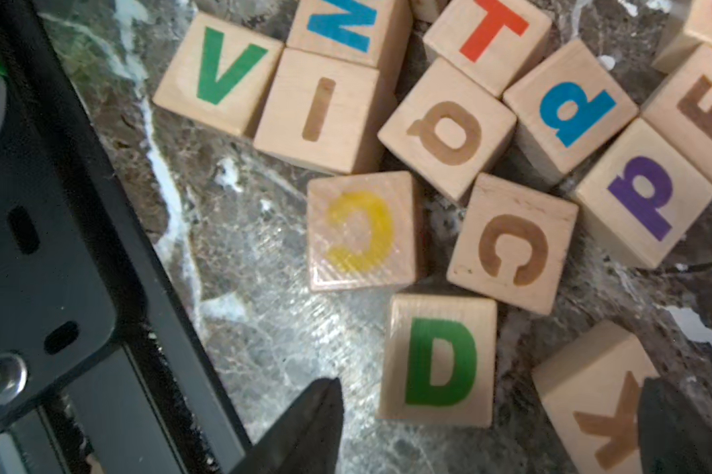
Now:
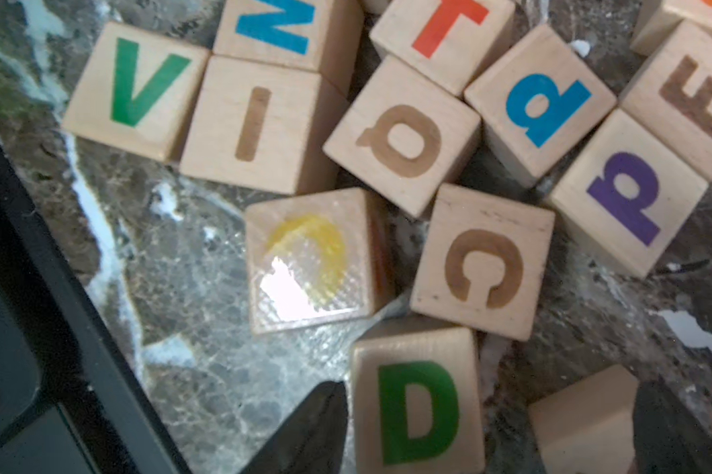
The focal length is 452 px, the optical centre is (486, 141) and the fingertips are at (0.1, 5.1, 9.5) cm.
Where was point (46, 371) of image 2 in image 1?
[120, 315]
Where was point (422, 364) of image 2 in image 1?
[449, 323]
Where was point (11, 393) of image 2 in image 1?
[90, 331]
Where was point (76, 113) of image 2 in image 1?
[166, 89]
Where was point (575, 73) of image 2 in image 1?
[603, 84]
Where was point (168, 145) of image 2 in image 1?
[245, 123]
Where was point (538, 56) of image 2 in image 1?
[570, 67]
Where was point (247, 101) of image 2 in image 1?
[314, 89]
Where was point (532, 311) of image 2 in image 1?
[553, 291]
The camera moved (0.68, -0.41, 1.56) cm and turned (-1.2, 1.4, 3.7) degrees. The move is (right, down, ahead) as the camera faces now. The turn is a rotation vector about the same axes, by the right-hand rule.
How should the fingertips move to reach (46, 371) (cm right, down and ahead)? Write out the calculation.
In image 1: (120, 315)
Lens distortion: small
Corrected for the turn = (120, 315) rotated by (1.2, -1.4, -3.7) degrees = (117, 331)
Parallax in x = 117 - 46 = 71 px
Pixels from centre = 117 - 486 = -369 px
Depth = (focal length * move right - pixels from centre * move ahead) / parallax = (452 * 0.68 - (-369) * 1.56) / 71 = (307.36 - (-575.64)) / 71 = 883 / 71 = 12.4 cm
Right of the camera ≈ -12.1 cm
Down from the camera ≈ 5.9 cm
Offset = (right, down, depth) - fingertips = (-12.1, 5.9, 12.4) - (0.1, 5.1, 9.5) = (-12.2, 0.8, 2.9) cm
If I closed now, would that point be between the fingertips? no
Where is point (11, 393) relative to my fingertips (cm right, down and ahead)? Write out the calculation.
In image 1: (90, 331)
Lens distortion: small
Corrected for the turn = (90, 331) rotated by (1.2, -1.4, -3.7) degrees = (87, 350)
Parallax in x = 87 - 11 = 76 px
Pixels from centre = 87 - 486 = -399 px
Depth = (focal length * move right - pixels from centre * move ahead) / parallax = (452 * 0.68 - (-399) * 1.56) / 76 = (307.36 - (-622.44)) / 76 = 929.8 / 76 = 12.2 cm
Right of the camera ≈ -12.9 cm
Down from the camera ≈ 6.4 cm
Offset = (right, down, depth) - fingertips = (-12.9, 6.4, 12.2) - (0.1, 5.1, 9.5) = (-13.0, 1.3, 2.7) cm
If I closed now, would that point be between the fingertips? no
